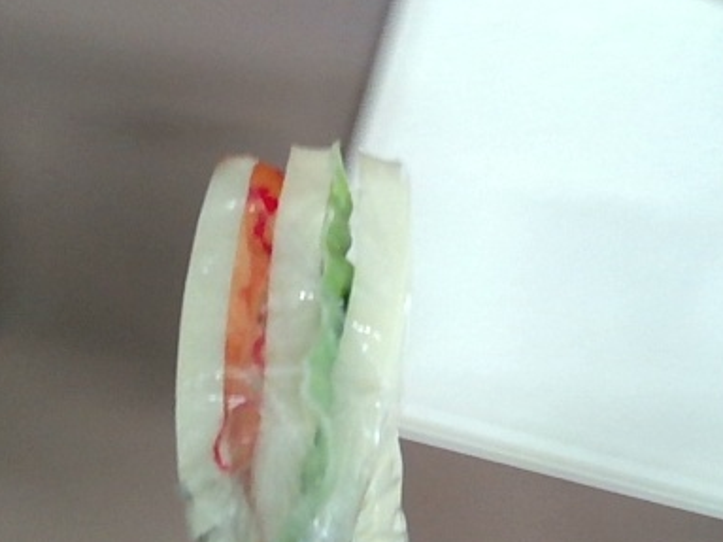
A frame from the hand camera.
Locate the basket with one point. I can't find the basket in this picture.
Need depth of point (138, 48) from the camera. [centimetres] 35.0 centimetres
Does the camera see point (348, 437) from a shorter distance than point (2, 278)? Yep
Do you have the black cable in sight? Nope
